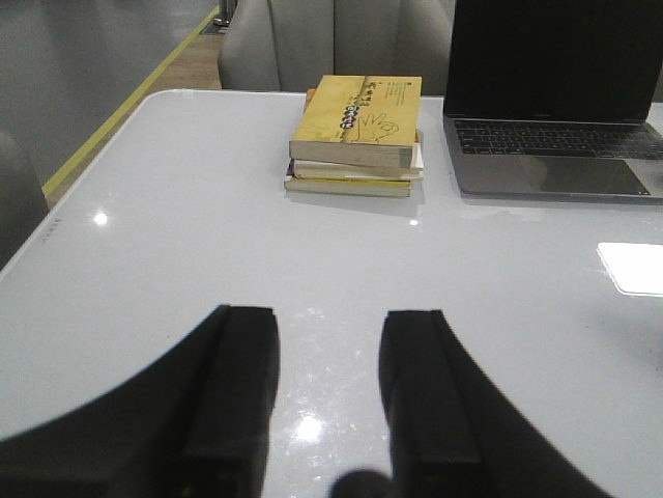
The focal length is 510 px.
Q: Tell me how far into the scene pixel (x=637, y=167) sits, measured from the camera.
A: Approx. 65.6cm.
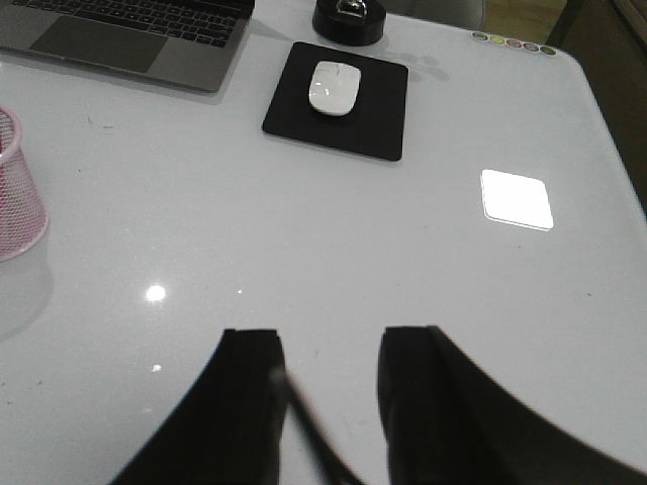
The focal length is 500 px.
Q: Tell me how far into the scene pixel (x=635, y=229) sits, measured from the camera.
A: Approx. 55.8cm.
